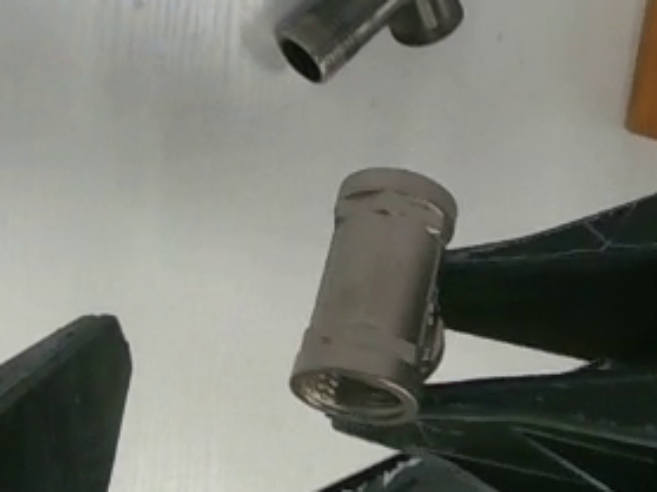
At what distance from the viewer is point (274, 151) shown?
12.82 inches

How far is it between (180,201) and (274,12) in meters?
0.06

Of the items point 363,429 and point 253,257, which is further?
point 253,257

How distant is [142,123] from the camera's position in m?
0.29

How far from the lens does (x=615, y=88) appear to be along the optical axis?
0.46m

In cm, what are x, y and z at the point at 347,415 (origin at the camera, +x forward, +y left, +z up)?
(20.4, -0.4, -3.3)

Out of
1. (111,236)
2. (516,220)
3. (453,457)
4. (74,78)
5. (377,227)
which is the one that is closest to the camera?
(377,227)

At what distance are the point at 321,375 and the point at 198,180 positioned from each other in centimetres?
12.8

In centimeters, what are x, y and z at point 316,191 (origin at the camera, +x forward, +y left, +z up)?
(34.5, 0.3, 1.9)

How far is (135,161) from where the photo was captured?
290 millimetres

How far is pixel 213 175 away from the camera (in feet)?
1.02

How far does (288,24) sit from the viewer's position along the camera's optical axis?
0.31 meters

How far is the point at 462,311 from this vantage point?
23.3cm

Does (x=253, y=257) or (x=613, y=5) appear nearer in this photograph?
(x=253, y=257)

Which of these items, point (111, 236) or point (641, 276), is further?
point (111, 236)

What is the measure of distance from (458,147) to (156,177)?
0.449ft

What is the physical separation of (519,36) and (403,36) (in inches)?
3.35

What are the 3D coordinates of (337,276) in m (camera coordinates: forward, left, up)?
(0.200, -0.002, -0.006)

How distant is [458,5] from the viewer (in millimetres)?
328

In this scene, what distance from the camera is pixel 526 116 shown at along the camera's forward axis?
16.40 inches

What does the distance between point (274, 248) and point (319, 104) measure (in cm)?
4.9

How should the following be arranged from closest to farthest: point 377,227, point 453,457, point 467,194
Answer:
point 377,227, point 453,457, point 467,194
